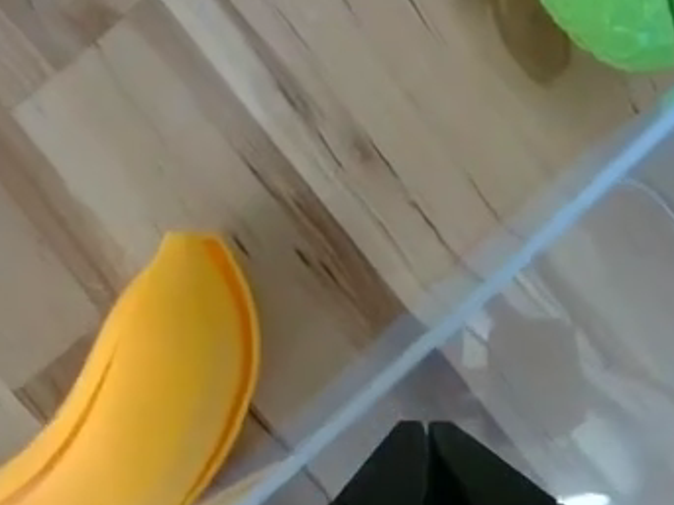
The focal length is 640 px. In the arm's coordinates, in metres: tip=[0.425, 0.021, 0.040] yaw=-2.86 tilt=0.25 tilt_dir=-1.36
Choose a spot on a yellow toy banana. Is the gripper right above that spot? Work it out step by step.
Yellow toy banana: pixel (118, 439)
Going straight down, the gripper lands at: (415, 399)
Offset right in the image ~ -0.064 m
Offset up in the image ~ -0.003 m
Image right, in the arm's axes = (cos(yaw), sin(yaw)) = (cos(-2.86), sin(-2.86)) = (-0.961, -0.278)
Image up, in the arm's axes = (-sin(yaw), cos(yaw)) = (0.278, -0.961)
Move = offset right * image right + offset up * image up = -0.064 * (-0.961, -0.278) + (-0.003) * (0.278, -0.961) = (0.061, 0.021) m
Goal = tip + move = (0.425, 0.021) + (0.061, 0.021) = (0.486, 0.042) m
Distance to move = sqrt(0.061**2 + 0.021**2) = 0.065 m
Lined up (within 0.02 m)? 0.065 >= 0.02, so no
